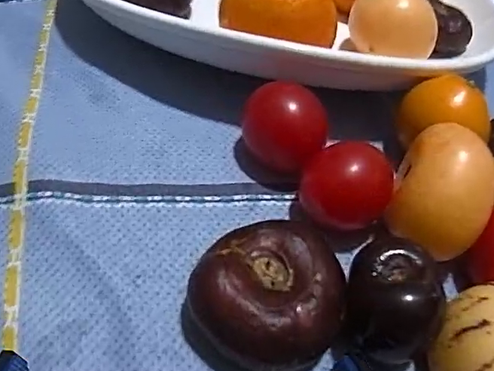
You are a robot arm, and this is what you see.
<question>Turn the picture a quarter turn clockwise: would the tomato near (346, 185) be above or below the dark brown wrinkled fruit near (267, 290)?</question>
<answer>Below.</answer>
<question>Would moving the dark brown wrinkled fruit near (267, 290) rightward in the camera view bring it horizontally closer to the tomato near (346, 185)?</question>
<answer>Yes.</answer>
